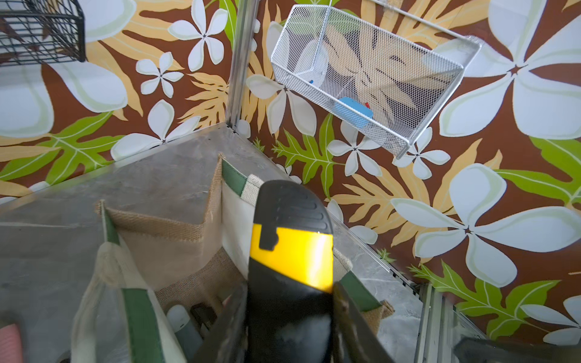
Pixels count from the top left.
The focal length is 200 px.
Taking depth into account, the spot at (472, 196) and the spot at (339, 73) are 13.5 inches apart.
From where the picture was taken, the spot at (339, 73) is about 17.1 inches away.
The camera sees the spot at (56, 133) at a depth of 14.0 inches.
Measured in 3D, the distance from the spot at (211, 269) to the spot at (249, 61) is 19.9 inches.
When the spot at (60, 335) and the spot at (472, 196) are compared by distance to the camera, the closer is the spot at (60, 335).
